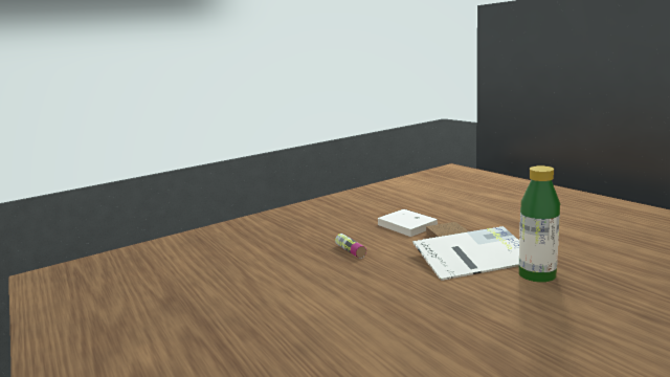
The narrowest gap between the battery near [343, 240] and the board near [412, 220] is 9.9 centimeters.
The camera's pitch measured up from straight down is 74°.
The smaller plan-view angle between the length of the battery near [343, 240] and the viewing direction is 27°.
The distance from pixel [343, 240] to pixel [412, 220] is 15.4 centimeters.
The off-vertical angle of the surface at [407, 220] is 90°.
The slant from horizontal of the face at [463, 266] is 9°.
